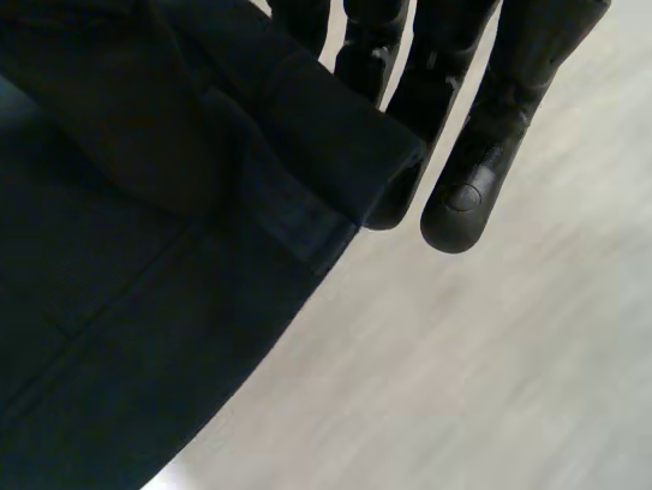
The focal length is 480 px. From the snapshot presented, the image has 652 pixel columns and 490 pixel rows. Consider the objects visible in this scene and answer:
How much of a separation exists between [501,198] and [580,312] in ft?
0.481

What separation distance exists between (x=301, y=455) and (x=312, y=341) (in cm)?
13.5

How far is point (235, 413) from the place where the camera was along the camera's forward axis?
0.587 meters

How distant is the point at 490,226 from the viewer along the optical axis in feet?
1.776

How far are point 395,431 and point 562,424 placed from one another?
0.571 ft

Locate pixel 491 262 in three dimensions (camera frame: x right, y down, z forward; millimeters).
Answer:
(185, 19, 537)

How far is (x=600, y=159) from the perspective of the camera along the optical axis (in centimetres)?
52.2

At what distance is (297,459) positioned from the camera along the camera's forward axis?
56.4 cm

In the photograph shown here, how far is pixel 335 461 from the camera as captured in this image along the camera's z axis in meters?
0.553

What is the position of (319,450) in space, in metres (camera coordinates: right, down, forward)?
(-0.007, 0.243, 0.559)

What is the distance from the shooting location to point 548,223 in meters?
0.527

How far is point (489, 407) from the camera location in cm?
52.1

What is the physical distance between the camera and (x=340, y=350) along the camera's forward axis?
56.6cm

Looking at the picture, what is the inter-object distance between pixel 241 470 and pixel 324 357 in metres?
0.156
